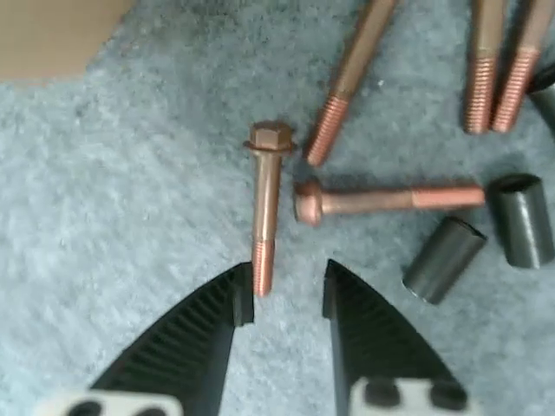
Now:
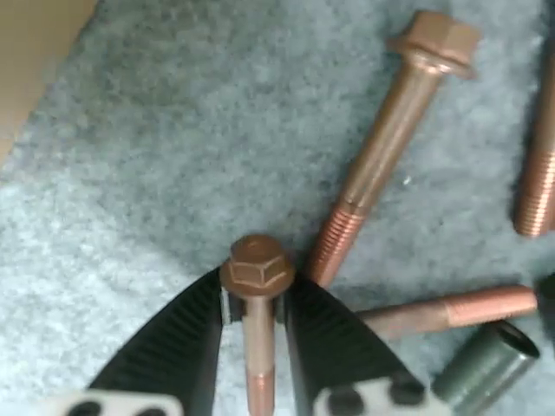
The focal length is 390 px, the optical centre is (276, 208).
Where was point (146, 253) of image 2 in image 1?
[186, 132]
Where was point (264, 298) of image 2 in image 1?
[274, 155]
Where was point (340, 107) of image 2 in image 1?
[332, 24]
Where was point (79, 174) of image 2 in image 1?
[148, 63]
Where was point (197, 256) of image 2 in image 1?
[223, 137]
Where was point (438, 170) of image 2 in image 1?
[404, 78]
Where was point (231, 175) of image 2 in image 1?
[253, 71]
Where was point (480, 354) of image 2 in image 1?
[439, 236]
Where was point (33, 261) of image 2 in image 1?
[104, 131]
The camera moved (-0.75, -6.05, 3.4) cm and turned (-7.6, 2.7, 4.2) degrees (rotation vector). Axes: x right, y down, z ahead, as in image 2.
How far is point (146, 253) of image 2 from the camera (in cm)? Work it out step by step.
Match in image 1: (186, 132)
Lens distortion: small
Without the rotation = (186, 132) rotated by (7.6, -2.7, -4.2) degrees = (155, 83)
Disparity in y = 83 - 253 = -170 px
Pixels from centre = 83 - 208 = -125 px
Depth = (focal length · move down - pixels from centre · move ahead) / disparity = (390 · (-6.05) - (-125) · 3.4) / (-170) = (-2359.5 - (-425)) / (-170) = -1934.5 / (-170) = 11.4 cm
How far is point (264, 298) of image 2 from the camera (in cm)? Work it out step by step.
Match in image 1: (274, 155)
Lens distortion: small
Without the rotation = (274, 155) rotated by (7.6, -2.7, -4.2) degrees = (249, 102)
Disparity in y = 102 - 298 = -196 px
Pixels from centre = 102 - 208 = -106 px
Depth = (focal length · move down - pixels from centre · move ahead) / disparity = (390 · (-6.05) - (-106) · 3.4) / (-196) = (-2359.5 - (-360.4)) / (-196) = -1999.1 / (-196) = 10.2 cm
